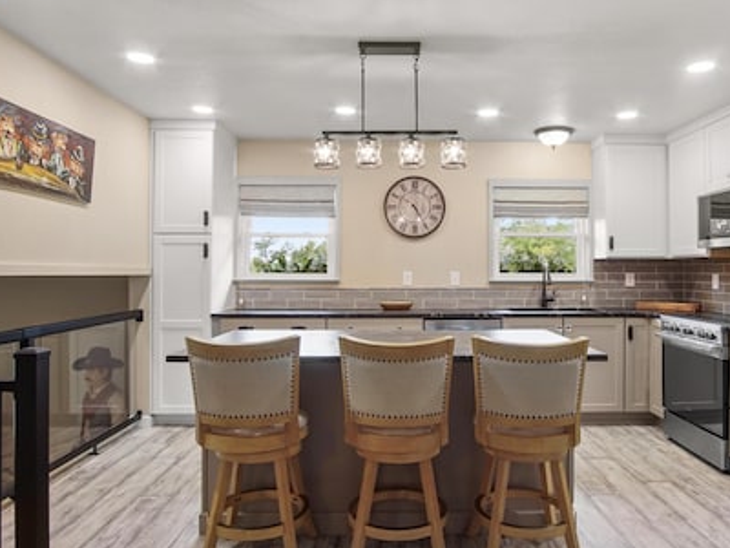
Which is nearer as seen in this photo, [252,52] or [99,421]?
[252,52]

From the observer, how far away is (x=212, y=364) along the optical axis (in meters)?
2.17

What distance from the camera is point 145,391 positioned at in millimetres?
4585

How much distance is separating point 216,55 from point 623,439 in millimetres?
3799

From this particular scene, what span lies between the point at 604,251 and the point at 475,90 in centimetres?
203

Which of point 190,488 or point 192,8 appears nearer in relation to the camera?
point 192,8

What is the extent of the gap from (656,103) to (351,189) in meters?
2.57

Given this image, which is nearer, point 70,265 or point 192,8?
point 192,8

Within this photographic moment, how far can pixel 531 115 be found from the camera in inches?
163

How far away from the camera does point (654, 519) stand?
2.70m

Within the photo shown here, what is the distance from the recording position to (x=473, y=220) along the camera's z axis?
5.00m

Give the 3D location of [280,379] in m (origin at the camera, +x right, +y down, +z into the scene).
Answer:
(-0.32, 0.40, 2.18)

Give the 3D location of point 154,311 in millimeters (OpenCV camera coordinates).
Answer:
(-1641, 294, 4557)

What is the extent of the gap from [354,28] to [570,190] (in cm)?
301

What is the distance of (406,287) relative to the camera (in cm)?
503

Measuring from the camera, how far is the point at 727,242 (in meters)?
3.66

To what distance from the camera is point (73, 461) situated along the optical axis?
3.88m

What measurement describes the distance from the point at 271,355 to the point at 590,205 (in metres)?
3.82

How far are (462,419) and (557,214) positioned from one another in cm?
296

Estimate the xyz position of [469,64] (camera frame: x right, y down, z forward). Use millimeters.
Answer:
(607, -1195, 3122)

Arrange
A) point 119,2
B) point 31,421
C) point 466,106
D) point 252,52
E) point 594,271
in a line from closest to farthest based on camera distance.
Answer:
point 31,421 < point 119,2 < point 252,52 < point 466,106 < point 594,271

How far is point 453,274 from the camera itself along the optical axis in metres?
5.00

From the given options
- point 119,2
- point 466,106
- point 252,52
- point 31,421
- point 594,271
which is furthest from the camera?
point 594,271
